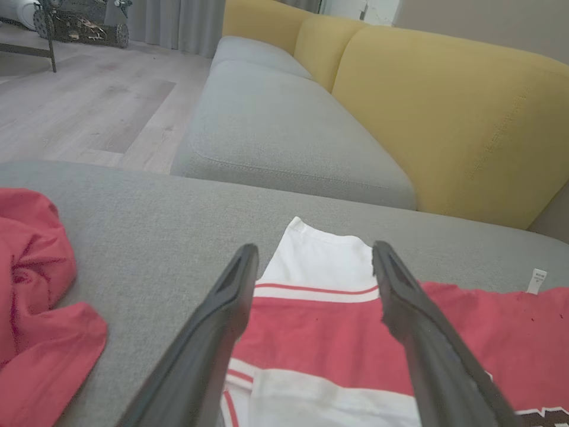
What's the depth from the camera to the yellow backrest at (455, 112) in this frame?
Close to 655 millimeters.
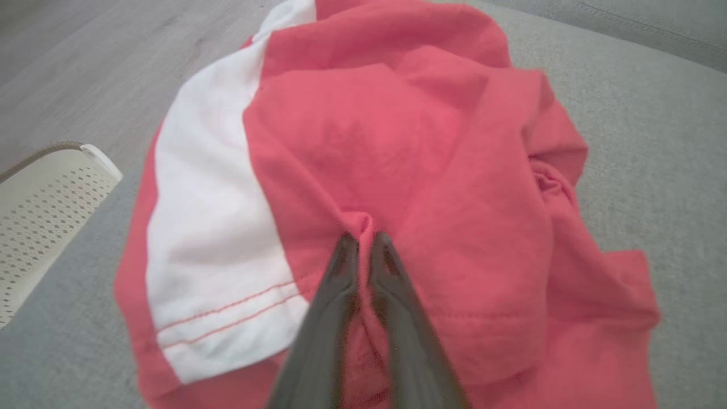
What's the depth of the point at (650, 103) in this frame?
Close to 163 millimeters.
